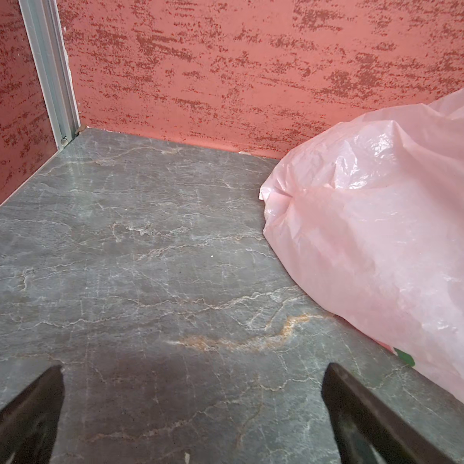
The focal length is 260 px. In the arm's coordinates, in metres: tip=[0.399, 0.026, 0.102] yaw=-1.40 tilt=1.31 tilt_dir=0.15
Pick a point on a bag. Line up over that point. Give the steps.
Bag: pixel (407, 240)
Where the gripper would land: (178, 446)
Error right in the image: about 0.149 m
Error up in the image: about 0.090 m
Image right, in the arm's axes = (cos(yaw), sin(yaw)) = (cos(-1.40), sin(-1.40)) = (0.170, -0.985)
Image up, in the arm's axes = (-sin(yaw), cos(yaw)) = (0.985, 0.170)
Move = error right * image right + error up * image up = 0.149 * (0.170, -0.985) + 0.090 * (0.985, 0.170) = (0.114, -0.131) m
New position = tip + move = (0.399, 0.026) + (0.114, -0.131) = (0.513, -0.105) m
Length of the move = sqrt(0.114^2 + (-0.131)^2) = 0.174 m
Already lined up (within 0.02 m)? 0.174 >= 0.02, so no
